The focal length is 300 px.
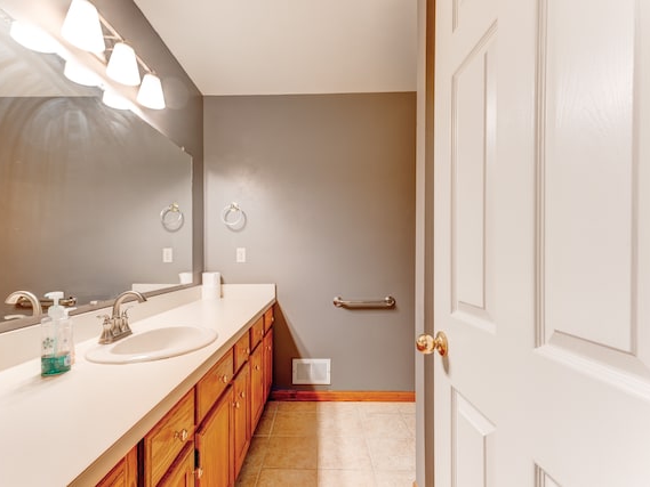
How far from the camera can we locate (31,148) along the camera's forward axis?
95 centimetres

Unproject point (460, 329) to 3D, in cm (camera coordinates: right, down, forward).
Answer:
(32, 20, 71)

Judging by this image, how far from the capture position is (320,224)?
2408 mm

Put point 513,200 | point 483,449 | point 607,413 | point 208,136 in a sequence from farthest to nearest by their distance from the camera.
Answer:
point 208,136 > point 483,449 > point 513,200 > point 607,413

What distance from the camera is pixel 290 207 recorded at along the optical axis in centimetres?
241

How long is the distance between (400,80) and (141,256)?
2156 millimetres

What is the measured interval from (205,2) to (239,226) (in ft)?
4.65

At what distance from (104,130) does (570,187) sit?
65.1 inches

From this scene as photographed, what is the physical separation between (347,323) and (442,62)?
1.94 meters

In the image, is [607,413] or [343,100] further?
[343,100]

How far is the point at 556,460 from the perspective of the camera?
0.43m

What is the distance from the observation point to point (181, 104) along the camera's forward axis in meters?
2.05

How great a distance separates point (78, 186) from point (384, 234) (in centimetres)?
194

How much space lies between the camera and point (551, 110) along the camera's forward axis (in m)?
0.45

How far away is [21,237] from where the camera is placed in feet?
2.96

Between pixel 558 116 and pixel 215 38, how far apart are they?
6.62 feet

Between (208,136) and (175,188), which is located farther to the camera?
(208,136)

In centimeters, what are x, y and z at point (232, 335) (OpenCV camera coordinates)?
(-39, 39, 124)

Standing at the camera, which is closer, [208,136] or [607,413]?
[607,413]

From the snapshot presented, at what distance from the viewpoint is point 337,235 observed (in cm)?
241

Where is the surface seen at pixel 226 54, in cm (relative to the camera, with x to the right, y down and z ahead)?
(-65, -126, 194)

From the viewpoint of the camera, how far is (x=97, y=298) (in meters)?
1.23

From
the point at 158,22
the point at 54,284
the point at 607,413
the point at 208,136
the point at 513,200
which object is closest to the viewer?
the point at 607,413
